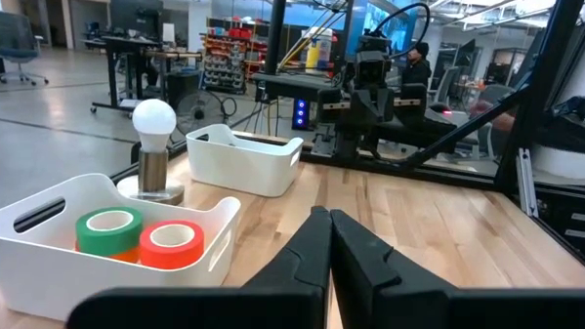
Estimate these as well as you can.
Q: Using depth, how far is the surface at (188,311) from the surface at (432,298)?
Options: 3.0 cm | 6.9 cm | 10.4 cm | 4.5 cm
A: 3.0 cm
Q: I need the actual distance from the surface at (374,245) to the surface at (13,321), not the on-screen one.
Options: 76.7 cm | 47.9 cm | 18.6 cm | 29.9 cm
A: 29.9 cm
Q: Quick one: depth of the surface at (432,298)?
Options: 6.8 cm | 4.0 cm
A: 4.0 cm
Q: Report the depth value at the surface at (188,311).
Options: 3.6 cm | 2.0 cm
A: 3.6 cm
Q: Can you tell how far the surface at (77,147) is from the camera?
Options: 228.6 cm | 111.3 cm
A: 228.6 cm
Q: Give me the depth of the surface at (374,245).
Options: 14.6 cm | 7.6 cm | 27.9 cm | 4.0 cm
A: 7.6 cm
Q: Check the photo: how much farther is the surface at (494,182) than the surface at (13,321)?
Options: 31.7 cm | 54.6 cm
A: 31.7 cm
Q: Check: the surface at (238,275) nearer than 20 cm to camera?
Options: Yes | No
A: No
